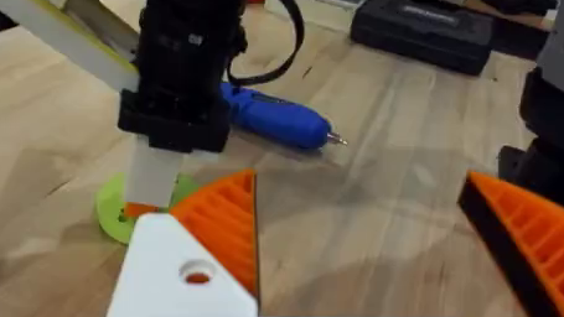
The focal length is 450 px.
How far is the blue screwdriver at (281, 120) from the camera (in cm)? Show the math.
Actual size ≈ 4.6 cm
Edge pixels: (276, 140), (287, 101)
Size in the image = sqrt((287 - 276)^2 + (140 - 101)^2) = 41 px
Distance from the camera = focal length * actual size / size in the image = 450 * 4.6 / 41 = 50.5 cm
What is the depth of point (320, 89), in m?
0.65
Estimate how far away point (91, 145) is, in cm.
46.9
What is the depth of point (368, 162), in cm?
50.6
